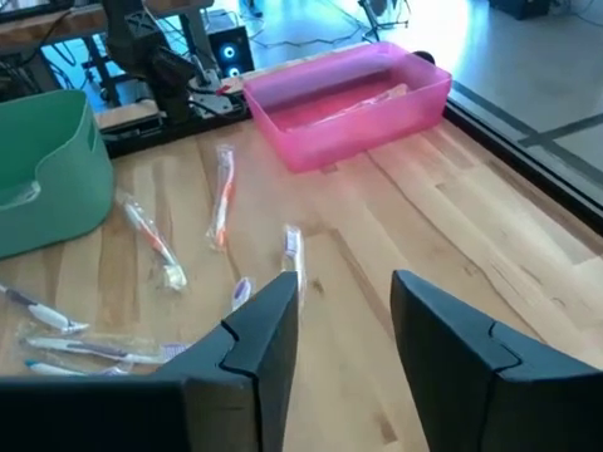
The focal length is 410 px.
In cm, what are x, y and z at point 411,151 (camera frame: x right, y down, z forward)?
(14.6, -9.9, 53.8)

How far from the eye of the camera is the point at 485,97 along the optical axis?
2.276 metres

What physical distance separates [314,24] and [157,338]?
140.87 inches

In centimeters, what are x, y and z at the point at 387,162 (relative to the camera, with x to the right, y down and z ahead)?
(11.2, -8.2, 52.7)

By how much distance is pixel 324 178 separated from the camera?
521mm

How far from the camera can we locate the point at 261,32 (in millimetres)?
3506

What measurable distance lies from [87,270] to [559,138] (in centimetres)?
212.6

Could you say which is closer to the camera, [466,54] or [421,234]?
[421,234]

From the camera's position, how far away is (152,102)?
2.461 ft

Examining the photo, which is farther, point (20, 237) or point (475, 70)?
point (475, 70)

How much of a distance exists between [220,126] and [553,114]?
2.044 m

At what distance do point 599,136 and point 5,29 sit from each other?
245.3cm

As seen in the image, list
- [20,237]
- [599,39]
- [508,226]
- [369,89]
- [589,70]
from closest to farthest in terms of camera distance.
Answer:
[508,226]
[20,237]
[369,89]
[589,70]
[599,39]

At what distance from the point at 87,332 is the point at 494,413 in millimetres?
418

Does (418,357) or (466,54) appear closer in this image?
(418,357)

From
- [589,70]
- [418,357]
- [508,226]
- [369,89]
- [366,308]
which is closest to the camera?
[418,357]

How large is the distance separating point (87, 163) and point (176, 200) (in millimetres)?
110

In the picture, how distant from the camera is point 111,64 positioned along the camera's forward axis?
2.674 meters

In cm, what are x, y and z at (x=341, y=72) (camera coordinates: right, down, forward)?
(6.5, -25.1, 66.1)

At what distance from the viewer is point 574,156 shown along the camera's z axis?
1.801m

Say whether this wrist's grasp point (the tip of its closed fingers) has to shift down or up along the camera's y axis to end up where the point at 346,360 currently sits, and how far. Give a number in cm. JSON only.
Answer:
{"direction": "down", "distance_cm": 9.3}

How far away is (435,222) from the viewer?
436 mm

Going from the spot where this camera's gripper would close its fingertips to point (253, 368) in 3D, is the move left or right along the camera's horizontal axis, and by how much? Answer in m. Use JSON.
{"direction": "left", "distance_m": 0.021}

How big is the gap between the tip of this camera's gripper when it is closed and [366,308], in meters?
0.272

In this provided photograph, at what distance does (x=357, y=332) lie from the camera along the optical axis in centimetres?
35.4

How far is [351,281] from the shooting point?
395mm

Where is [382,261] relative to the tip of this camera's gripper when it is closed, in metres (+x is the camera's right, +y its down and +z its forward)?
(0.067, 0.018, 0.299)
